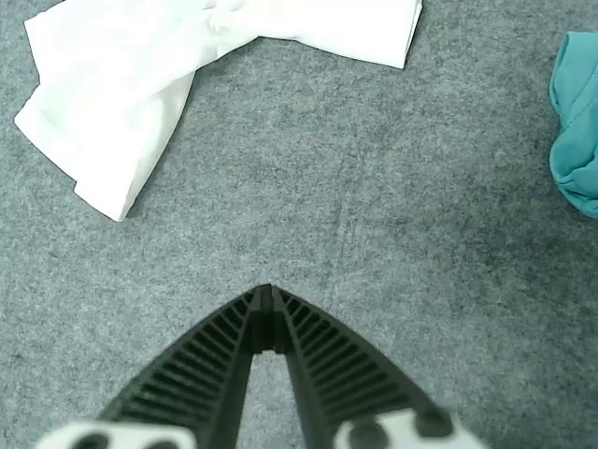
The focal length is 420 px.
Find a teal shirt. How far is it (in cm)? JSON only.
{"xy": [574, 83], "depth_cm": 25.1}
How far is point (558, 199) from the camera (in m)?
0.267
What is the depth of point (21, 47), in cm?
37.3
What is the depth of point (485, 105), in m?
0.286
